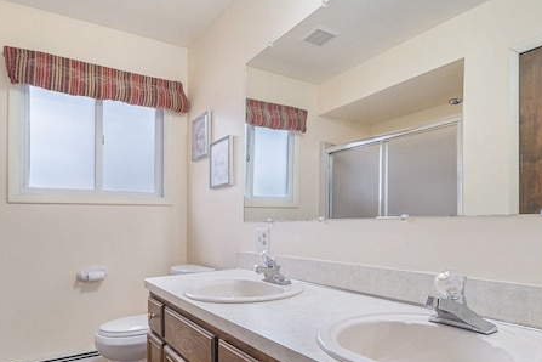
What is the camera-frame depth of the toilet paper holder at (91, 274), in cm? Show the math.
Edge pixels: (76, 276), (107, 273)
Real size parallel to the image plane ≈ 20.7 cm
Size in pixels = √((107 - 76)² + (276 - 273)²) = 31 px
Focal length ≈ 350 px
Depth = focal length × real size / size in pixels = 350 × 20.7 / 31 = 233.7 cm
